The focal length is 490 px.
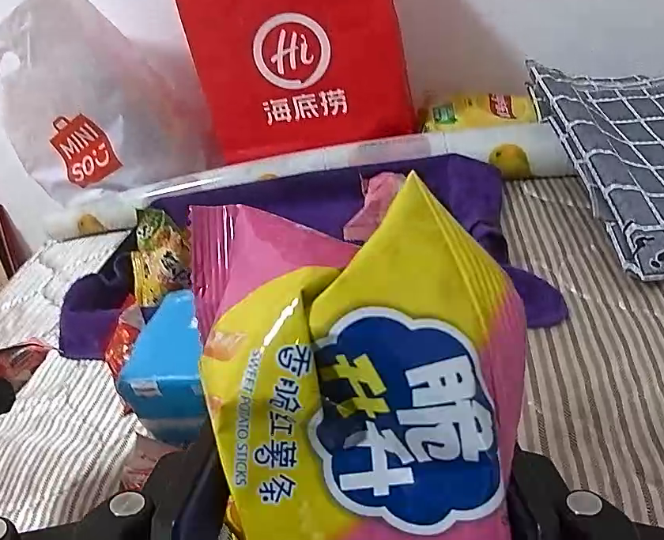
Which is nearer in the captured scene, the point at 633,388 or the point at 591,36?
the point at 633,388

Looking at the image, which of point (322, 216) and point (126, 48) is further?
point (126, 48)

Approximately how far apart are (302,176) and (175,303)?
0.767 feet

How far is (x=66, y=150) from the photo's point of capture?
54.8 cm

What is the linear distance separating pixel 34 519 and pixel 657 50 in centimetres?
82.1

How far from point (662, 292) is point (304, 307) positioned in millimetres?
319

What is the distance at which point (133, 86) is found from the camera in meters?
0.512

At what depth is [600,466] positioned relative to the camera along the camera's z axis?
0.666 ft

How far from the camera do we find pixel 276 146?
549mm

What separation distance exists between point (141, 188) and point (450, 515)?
0.555 meters

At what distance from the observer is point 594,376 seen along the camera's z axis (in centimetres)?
25.1

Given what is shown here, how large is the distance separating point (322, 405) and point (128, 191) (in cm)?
54.4

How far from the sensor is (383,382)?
0.253 feet

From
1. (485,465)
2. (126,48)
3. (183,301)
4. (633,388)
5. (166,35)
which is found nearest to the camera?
(485,465)

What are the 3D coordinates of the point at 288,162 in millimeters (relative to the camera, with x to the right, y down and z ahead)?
(-46, -113, 501)

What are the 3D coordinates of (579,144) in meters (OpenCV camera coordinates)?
(0.211, -0.110, 0.370)

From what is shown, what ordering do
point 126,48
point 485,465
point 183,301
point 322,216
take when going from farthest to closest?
point 126,48, point 322,216, point 183,301, point 485,465

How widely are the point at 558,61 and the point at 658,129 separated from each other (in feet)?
0.638

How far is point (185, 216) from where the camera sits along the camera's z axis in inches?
20.45

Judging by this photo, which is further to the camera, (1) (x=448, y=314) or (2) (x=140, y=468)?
(2) (x=140, y=468)

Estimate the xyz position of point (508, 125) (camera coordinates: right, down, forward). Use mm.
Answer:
(183, -153, 471)

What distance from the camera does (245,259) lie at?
0.099 m

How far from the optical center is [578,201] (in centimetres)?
41.6
